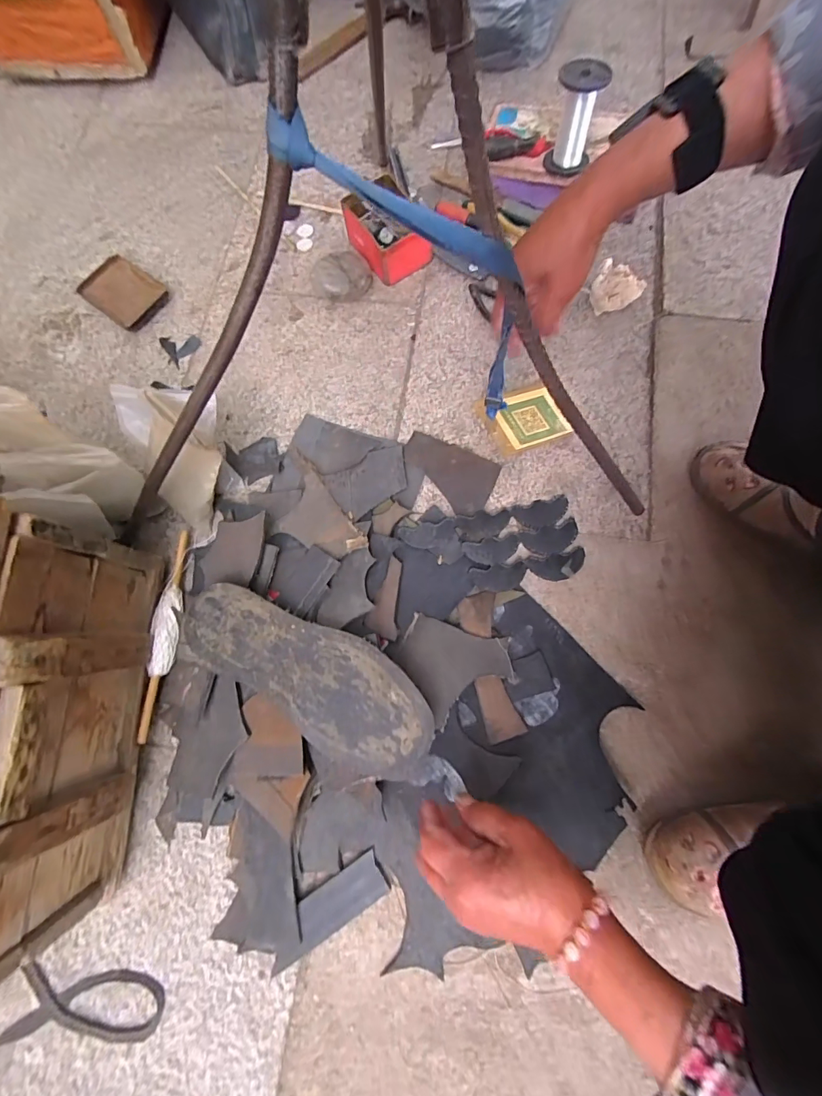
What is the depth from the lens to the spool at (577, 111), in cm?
52.2
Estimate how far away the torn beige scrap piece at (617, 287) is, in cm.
54.7
